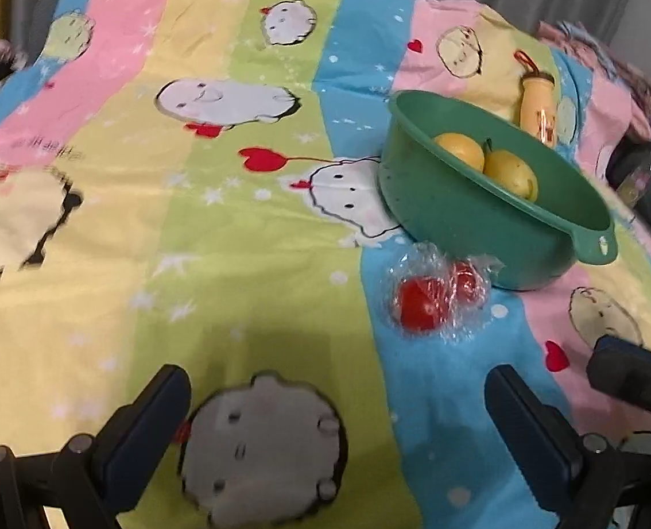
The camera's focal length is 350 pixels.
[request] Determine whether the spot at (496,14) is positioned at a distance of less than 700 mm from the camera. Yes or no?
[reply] Yes.
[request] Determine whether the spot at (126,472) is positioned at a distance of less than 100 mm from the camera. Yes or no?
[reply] Yes.
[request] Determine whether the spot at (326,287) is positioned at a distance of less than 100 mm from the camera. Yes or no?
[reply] No.
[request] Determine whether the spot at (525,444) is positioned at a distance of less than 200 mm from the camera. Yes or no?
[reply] Yes.
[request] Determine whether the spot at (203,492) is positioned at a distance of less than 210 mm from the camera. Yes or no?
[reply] Yes.
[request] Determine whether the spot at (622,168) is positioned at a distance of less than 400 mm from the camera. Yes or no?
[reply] No.
